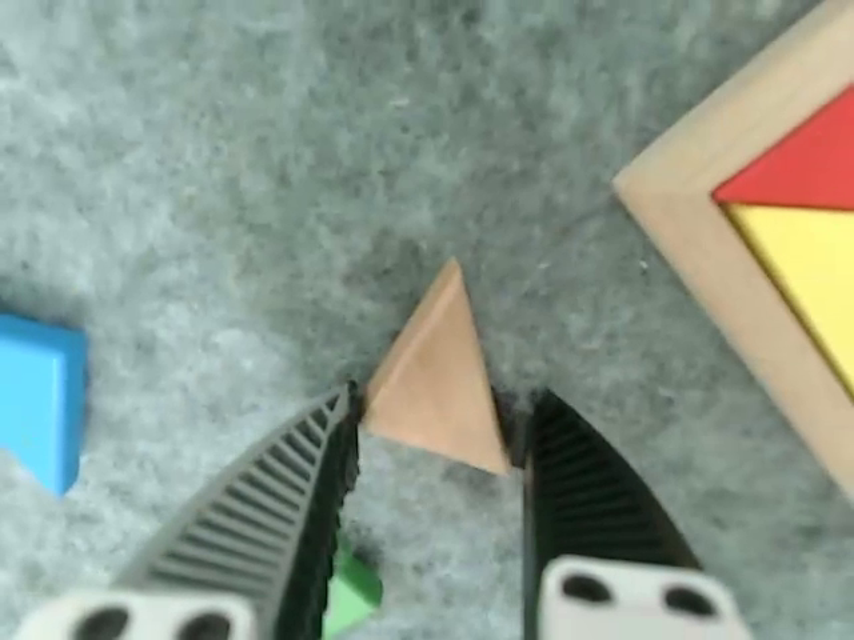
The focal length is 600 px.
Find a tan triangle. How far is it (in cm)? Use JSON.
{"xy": [435, 380], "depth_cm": 10.1}
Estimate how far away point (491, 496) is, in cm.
12.2
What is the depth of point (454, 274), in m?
0.10
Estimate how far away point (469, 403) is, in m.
0.10
